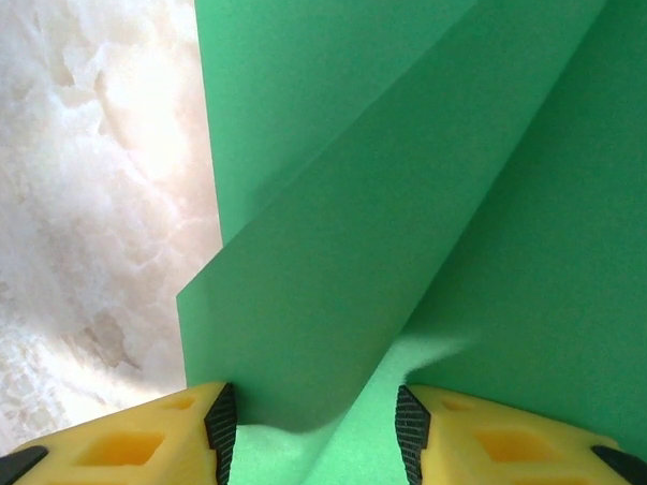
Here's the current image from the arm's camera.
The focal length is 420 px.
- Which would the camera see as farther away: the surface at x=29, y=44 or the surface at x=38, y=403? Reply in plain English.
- Of the surface at x=29, y=44 and the surface at x=38, y=403, the one with the larger depth is the surface at x=38, y=403.
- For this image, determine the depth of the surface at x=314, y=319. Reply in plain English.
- The distance from the camera to the surface at x=314, y=319 is 82 millimetres.
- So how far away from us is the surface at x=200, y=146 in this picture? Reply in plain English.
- From where the picture was taken, the surface at x=200, y=146 is about 105 millimetres away.
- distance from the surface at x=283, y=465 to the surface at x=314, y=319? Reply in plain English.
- distance from the surface at x=283, y=465 to the surface at x=314, y=319 is roughly 46 millimetres
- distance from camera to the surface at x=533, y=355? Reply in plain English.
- Judging by eye, the surface at x=533, y=355 is 70 millimetres from the camera.
